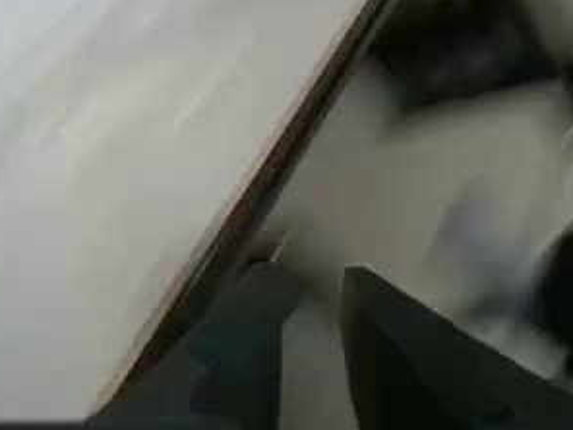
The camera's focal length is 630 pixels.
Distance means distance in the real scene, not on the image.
### Distance of the spot at pixel x=173, y=150 relative to the spot at pixel x=194, y=289?
~2.9 in

### What is the Euclidean distance between the spot at pixel x=444, y=427 and the spot at pixel x=6, y=386?
~9.3 in

### Say the depth of the spot at pixel x=134, y=372.
~11.8 in

### depth from camera for the spot at pixel x=244, y=128
~14.4 in

